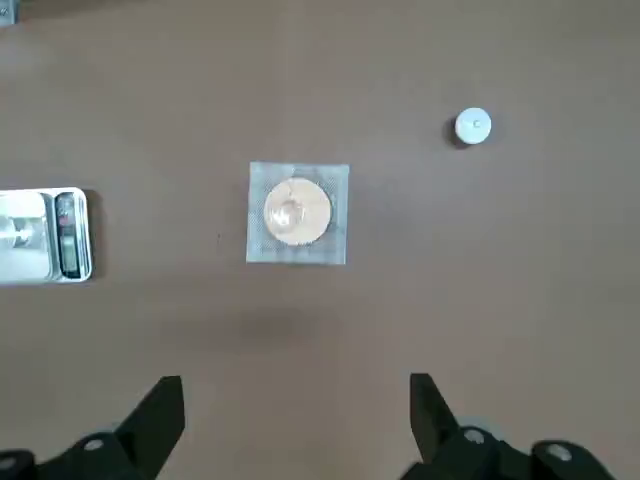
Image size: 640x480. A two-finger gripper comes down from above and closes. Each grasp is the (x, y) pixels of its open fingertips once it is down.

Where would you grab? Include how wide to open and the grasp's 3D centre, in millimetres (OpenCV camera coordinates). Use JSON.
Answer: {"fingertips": [[453, 110], [479, 149]], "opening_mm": 71, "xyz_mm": [220, -169, 583]}

